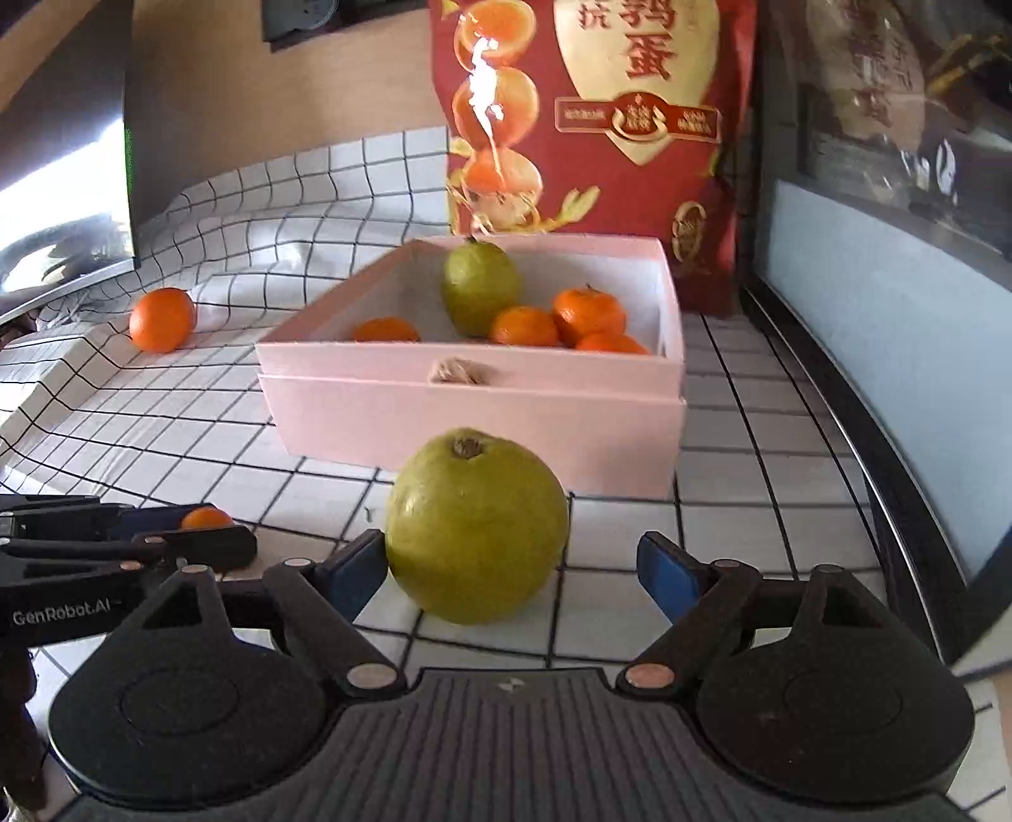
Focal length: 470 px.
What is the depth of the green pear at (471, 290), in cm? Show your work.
Physical span ≈ 5.8 cm
Edge pixels: (449, 313), (506, 254)
Apparent span = √((506 - 449)² + (313 - 254)²) = 82 px
Depth = focal length · physical span / apparent span = 470 · 5.8 / 82 = 33.2 cm
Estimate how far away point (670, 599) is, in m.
0.100
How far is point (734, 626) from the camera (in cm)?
6.8
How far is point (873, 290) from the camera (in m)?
0.171
